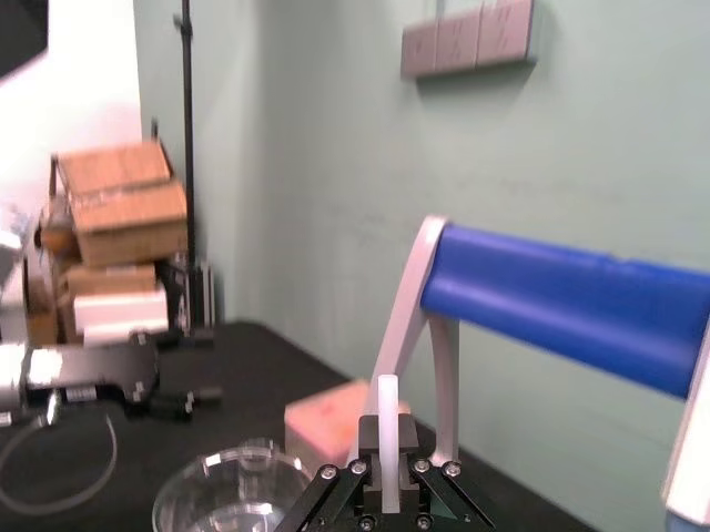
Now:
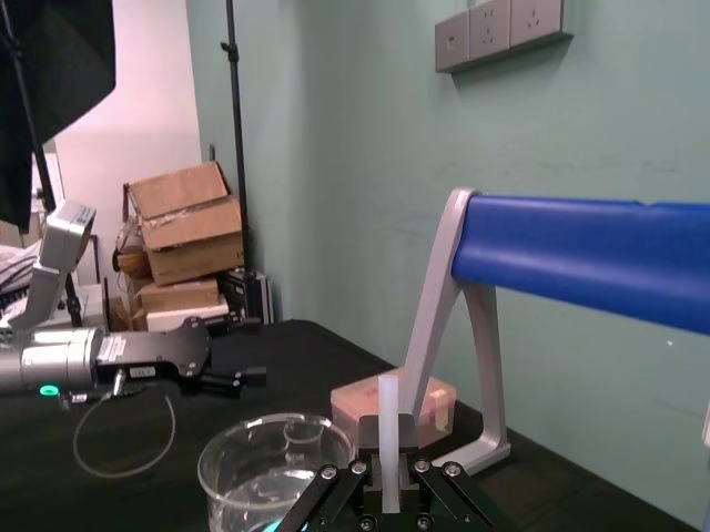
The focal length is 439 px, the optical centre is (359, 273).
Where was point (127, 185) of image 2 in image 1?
[55, 159]
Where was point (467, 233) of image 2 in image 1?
[439, 265]
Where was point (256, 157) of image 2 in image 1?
[204, 141]
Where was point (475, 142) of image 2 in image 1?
[435, 152]
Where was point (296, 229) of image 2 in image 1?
[244, 221]
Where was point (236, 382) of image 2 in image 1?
[189, 407]
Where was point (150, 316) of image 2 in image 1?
[77, 302]
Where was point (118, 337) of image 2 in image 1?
[51, 352]
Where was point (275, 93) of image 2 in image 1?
[229, 76]
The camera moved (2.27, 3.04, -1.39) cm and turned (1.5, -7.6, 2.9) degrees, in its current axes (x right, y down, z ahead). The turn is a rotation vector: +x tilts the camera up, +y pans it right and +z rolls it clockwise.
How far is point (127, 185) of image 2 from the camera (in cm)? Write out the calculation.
Same point in image 1: (55, 159)
Lens distortion: small
With the camera's turn undone = (55, 159) rotated by (-1.5, 7.6, -2.9) degrees = (131, 192)
Disparity in y = 192 - 185 = 7 px, too small to triangulate
Depth ≈ 171.8 cm
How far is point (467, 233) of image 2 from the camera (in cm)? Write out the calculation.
Same point in image 1: (439, 265)
Lens distortion: small
With the camera's turn undone = (439, 265) rotated by (-1.5, 7.6, -2.9) degrees = (501, 271)
Disparity in y = 271 - 233 = 38 px
Pixels from centre = 271 - 273 = -2 px
Depth = (focal length · move down - pixels from centre · move ahead) / disparity = (439 · 3.04 - (-2) · (-1.39)) / 38 = (1334.56 - 2.78) / 38 = 1331.78 / 38 = 35.0 cm
